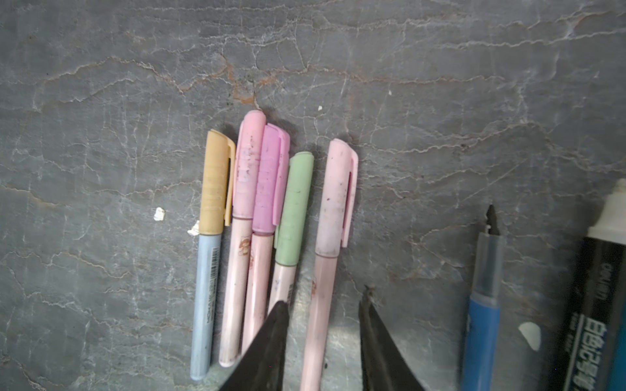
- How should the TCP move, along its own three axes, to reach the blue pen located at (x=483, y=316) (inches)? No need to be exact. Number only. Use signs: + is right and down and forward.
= [3, 0, 0]
